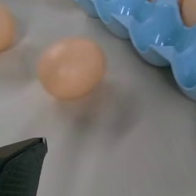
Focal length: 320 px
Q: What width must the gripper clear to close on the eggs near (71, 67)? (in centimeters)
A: About 4.7 centimeters
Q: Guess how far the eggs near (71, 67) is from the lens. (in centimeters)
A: About 20.4 centimeters
